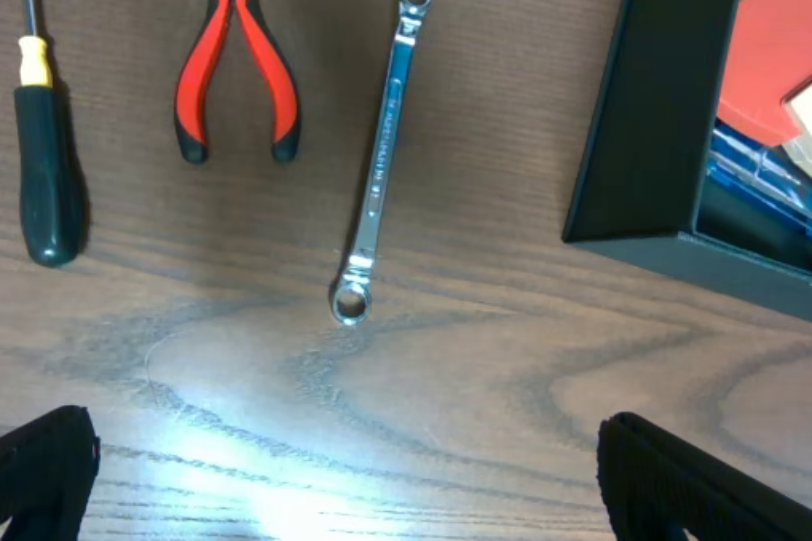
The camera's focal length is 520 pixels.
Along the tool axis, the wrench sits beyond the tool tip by 5.5 in.
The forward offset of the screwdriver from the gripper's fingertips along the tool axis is 5.0 in.
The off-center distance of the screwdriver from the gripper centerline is 4.8 in to the left.
